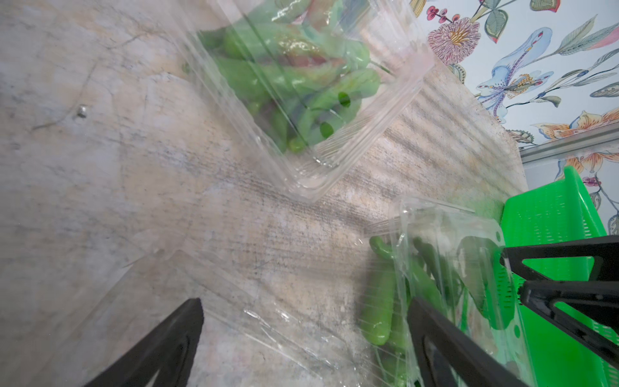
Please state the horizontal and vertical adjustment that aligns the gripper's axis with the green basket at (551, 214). right 34.9 cm and down 8.2 cm
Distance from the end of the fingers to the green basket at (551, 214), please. 40.9 cm
